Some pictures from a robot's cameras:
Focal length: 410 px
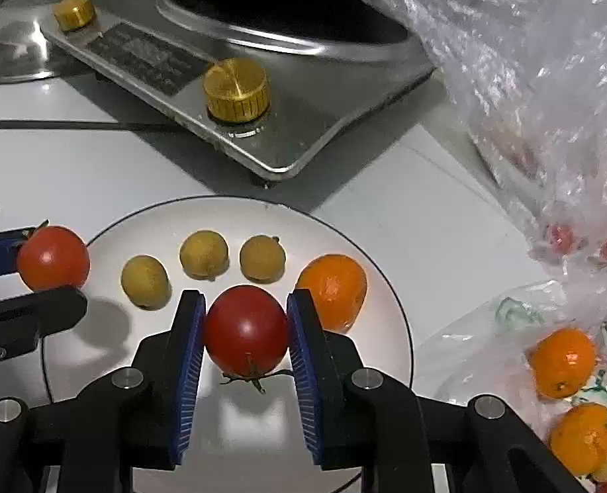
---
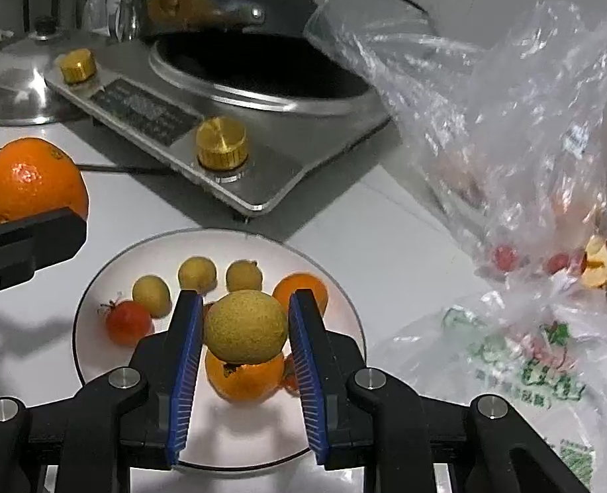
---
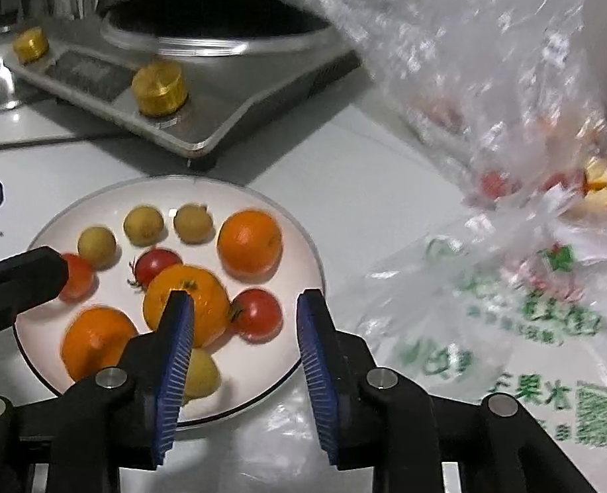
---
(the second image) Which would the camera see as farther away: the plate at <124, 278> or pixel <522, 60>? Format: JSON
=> {"answer": "pixel <522, 60>"}
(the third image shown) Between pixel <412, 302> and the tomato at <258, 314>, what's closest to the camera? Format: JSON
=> {"answer": "tomato at <258, 314>"}
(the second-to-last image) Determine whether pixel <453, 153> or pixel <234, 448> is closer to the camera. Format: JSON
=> {"answer": "pixel <234, 448>"}
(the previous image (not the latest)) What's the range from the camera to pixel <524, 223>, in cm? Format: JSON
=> {"answer_cm": 36.1}
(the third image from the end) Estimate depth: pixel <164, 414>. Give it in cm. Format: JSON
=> {"answer_cm": 7.4}
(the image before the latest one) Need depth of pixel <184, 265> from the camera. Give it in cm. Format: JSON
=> {"answer_cm": 26.9}
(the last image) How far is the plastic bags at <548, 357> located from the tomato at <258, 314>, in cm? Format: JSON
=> {"answer_cm": 20.2}
